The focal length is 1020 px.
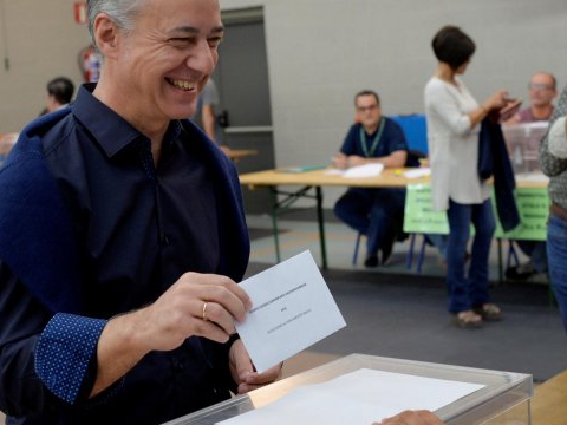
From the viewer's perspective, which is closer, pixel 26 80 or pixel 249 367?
pixel 249 367

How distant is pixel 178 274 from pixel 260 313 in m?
0.27

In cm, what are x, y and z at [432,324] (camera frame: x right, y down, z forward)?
(85, 64, 583)

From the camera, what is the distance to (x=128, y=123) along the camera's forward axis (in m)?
1.59

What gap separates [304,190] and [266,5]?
3.43 m

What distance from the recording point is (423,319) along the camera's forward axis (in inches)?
234

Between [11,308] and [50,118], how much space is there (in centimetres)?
30

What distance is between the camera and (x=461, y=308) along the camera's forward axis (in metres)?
5.80

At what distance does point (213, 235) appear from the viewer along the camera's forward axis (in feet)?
5.60

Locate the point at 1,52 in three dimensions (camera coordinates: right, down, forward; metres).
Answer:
(-2.96, -1.70, 11.16)

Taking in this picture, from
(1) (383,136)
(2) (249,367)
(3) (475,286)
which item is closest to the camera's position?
(2) (249,367)

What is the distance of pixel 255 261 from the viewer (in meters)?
7.50

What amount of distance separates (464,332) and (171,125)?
13.6 ft

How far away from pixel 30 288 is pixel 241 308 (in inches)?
12.1

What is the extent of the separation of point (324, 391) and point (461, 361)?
3.65m

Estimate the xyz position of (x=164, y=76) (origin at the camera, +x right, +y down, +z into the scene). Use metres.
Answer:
(-0.18, -0.20, 1.55)

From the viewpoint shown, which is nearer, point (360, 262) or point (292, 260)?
point (292, 260)

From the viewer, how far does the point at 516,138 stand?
20.8ft

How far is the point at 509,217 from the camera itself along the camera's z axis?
5.78 metres

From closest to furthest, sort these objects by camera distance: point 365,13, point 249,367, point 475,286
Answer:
point 249,367 < point 475,286 < point 365,13

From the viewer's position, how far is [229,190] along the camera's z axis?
1.76 meters

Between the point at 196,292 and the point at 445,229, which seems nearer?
the point at 196,292

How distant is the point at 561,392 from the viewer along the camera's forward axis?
7.01 ft
